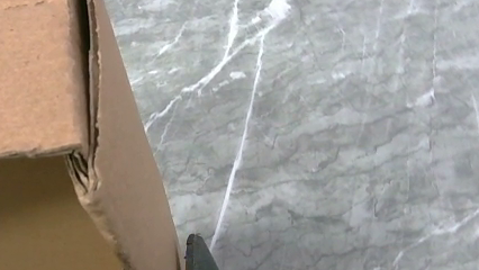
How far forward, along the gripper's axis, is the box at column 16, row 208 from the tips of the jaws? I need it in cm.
1.3 cm.
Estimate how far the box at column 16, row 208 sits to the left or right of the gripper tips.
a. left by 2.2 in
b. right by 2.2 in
a
